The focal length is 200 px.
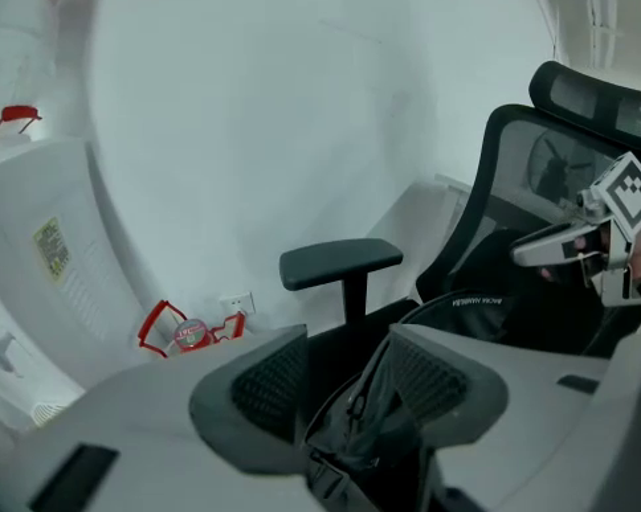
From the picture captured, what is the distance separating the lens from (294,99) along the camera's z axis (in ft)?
1.13

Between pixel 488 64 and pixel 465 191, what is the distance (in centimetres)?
63.7

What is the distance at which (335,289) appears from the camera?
0.73 m

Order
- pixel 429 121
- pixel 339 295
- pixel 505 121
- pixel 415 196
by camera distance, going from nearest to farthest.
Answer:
pixel 505 121 < pixel 429 121 < pixel 415 196 < pixel 339 295

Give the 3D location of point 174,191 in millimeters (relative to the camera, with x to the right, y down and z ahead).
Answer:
(-306, -122, 360)

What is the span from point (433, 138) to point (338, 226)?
18.05 inches

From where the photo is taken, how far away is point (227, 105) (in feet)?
1.01

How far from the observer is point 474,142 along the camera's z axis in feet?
2.08

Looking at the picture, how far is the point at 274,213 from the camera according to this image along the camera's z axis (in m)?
0.48

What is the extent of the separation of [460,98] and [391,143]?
1.288 feet

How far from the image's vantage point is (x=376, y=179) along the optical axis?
0.54m

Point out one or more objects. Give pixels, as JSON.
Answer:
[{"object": "dark strap", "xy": [370, 442]}]

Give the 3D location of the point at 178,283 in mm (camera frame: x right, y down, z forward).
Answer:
(-363, 79, 472)

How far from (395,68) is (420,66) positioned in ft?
0.34

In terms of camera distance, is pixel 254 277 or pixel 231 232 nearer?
pixel 231 232

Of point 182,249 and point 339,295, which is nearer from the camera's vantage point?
point 182,249

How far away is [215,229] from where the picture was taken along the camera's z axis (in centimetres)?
44.1

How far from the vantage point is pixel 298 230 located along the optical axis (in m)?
0.53
